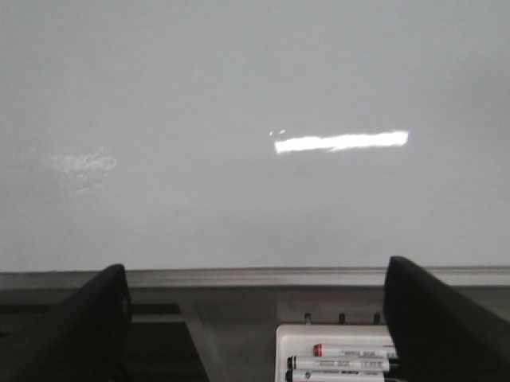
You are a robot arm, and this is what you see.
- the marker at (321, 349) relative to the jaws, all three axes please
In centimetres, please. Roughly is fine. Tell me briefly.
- Move the gripper 8 cm right, 27 cm down and 26 cm forward.
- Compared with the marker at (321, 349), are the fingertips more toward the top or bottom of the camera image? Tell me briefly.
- The fingertips are nearer the top of the camera image than the marker at (321, 349).
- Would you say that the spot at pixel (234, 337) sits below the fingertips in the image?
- Yes.
